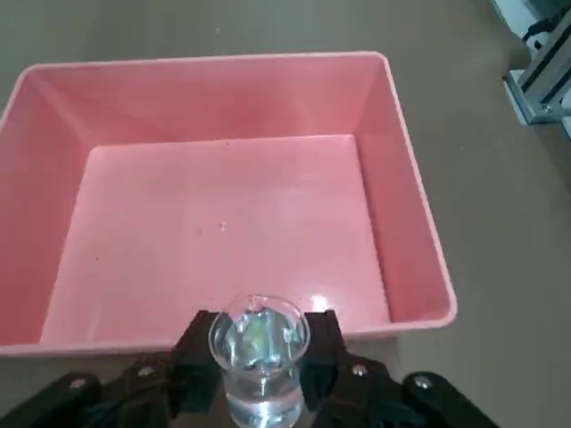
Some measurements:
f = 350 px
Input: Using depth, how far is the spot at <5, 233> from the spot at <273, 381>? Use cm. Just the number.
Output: 26.1
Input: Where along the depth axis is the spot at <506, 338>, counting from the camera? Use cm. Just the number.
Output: 29.3
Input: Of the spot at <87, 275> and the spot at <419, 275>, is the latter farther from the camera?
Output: no
